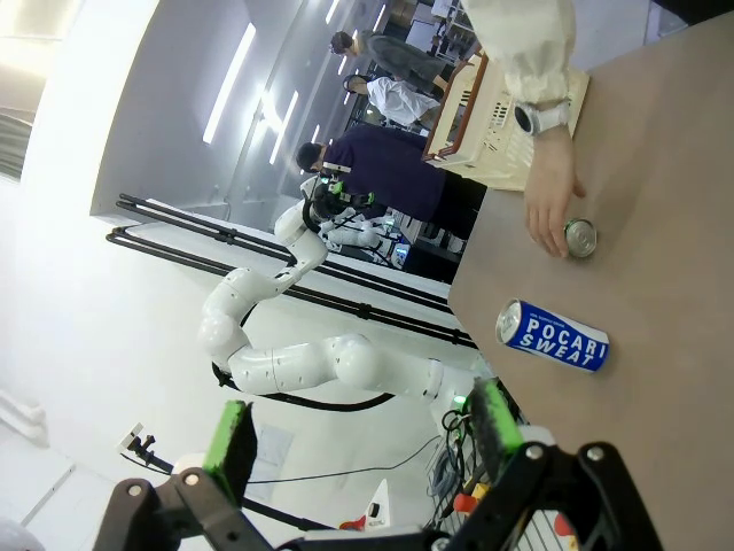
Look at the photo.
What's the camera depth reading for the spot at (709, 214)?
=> 30.7 cm
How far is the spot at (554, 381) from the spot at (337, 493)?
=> 206.5 cm
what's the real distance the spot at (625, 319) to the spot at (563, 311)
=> 13.9 cm
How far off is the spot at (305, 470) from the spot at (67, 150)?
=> 216.9 cm
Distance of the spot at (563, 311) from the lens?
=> 54.7 cm
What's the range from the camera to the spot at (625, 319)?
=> 40.8 cm
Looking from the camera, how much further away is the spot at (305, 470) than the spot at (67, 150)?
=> 47.9 cm
